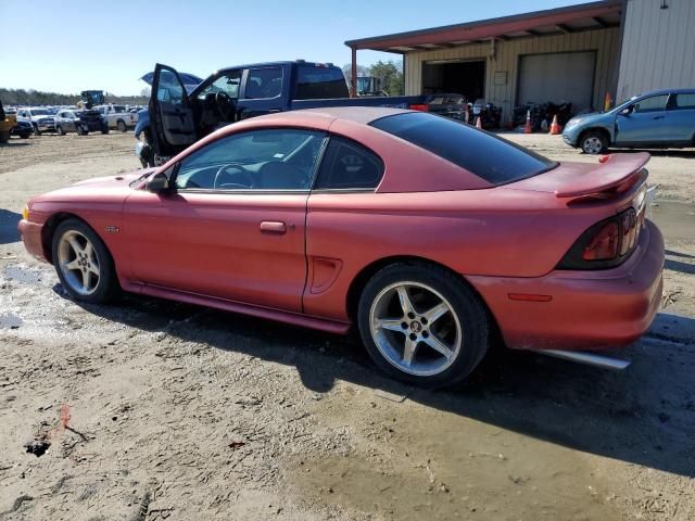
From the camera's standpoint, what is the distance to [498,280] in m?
2.71

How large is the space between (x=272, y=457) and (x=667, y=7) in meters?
20.3

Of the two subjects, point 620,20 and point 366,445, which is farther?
point 620,20

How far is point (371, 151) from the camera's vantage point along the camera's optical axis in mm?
3166

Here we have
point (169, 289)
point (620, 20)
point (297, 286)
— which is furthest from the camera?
point (620, 20)

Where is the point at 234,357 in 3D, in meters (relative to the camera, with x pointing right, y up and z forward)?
(-0.72, -0.62, 3.54)

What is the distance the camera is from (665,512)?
2127 mm

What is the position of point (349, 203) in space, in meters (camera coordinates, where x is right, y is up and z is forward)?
(0.01, 0.32, 3.11)

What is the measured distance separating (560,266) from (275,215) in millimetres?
1630

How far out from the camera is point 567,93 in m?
24.9

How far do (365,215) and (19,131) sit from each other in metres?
32.2

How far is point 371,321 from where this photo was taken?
3.12m

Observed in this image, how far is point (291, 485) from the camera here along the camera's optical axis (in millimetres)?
2361

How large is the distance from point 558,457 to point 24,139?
34.0 m

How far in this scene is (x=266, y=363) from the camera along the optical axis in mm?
3449

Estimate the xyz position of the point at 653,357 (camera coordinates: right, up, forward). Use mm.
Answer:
(1843, -586, 3350)

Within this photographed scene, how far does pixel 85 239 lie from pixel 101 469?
2371 millimetres

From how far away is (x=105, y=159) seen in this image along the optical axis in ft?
57.1

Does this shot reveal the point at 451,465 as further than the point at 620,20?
No

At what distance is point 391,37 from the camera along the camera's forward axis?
24.6m

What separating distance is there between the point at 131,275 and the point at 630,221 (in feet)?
10.8

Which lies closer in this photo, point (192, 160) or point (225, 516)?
point (225, 516)

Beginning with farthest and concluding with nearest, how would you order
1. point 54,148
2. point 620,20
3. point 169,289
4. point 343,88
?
point 54,148 → point 620,20 → point 343,88 → point 169,289
